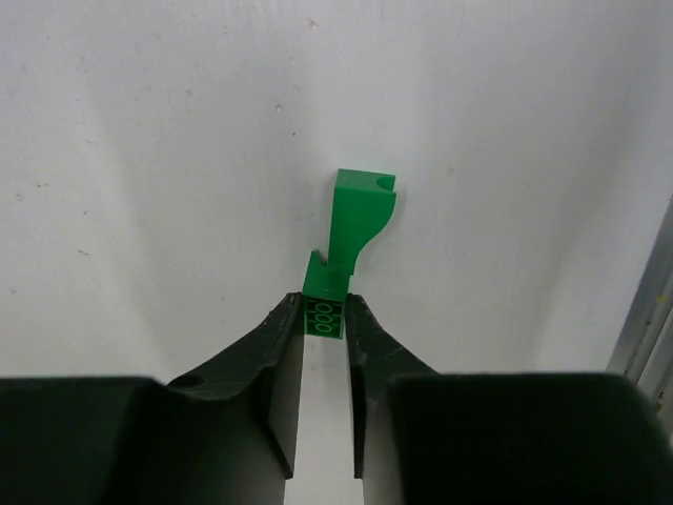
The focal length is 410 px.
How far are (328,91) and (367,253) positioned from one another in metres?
0.057

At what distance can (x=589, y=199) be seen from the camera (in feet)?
0.436

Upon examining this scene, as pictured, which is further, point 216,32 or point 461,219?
point 461,219

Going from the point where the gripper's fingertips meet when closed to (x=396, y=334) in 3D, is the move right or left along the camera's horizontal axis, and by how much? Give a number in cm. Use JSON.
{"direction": "right", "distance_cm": 3.0}

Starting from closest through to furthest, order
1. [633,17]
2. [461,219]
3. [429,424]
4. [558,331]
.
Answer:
[429,424], [633,17], [461,219], [558,331]

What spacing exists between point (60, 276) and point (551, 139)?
0.191 m

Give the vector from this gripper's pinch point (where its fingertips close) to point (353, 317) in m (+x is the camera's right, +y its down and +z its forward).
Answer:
(0.010, 0.001, -0.032)

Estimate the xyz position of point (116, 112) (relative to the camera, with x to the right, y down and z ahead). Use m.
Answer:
(-0.072, -0.047, 0.131)

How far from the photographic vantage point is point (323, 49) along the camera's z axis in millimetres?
116

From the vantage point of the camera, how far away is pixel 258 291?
0.165 metres

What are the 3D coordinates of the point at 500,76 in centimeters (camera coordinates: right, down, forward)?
(4.6, -5.2, 11.6)

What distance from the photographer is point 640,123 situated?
119 mm

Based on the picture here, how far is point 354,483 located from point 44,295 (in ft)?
0.555

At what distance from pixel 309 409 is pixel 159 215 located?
0.116 m

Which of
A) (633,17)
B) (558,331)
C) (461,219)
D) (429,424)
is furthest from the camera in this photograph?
(558,331)

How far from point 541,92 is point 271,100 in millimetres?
79

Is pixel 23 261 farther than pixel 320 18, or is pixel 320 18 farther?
pixel 23 261

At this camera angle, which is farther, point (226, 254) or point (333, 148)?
point (226, 254)

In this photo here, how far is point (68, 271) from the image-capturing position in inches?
6.62

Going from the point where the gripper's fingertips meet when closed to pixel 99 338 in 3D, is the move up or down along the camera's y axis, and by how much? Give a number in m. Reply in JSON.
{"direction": "down", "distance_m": 0.020}

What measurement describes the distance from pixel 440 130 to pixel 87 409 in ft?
0.386

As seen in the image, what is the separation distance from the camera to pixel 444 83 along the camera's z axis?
0.118 meters

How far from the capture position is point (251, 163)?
13.6cm

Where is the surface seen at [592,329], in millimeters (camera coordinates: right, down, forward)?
(100, 28, 161)

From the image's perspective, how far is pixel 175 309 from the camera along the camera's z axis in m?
0.174

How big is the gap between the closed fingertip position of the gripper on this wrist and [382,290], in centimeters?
2.5

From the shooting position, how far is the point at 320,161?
134 mm
